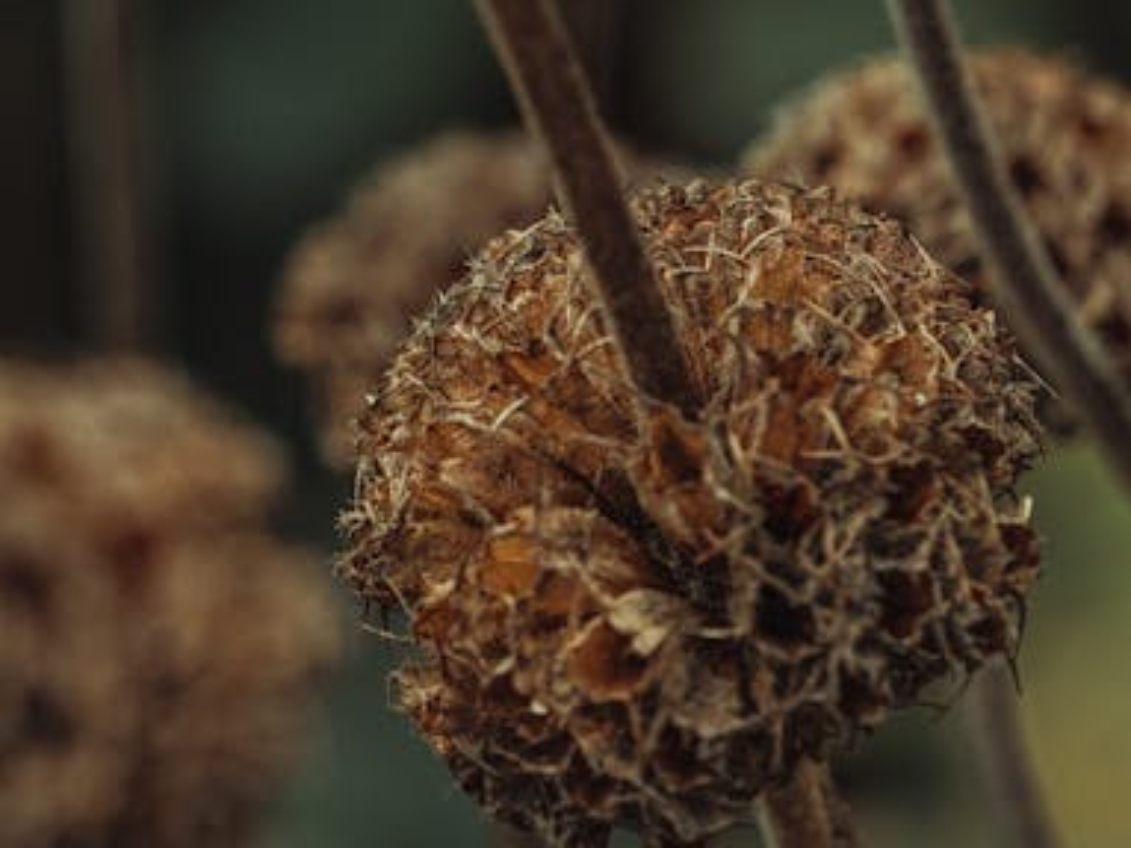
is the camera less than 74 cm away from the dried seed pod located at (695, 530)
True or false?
true

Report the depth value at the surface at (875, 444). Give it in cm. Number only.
30.6

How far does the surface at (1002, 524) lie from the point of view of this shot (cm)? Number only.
30.7

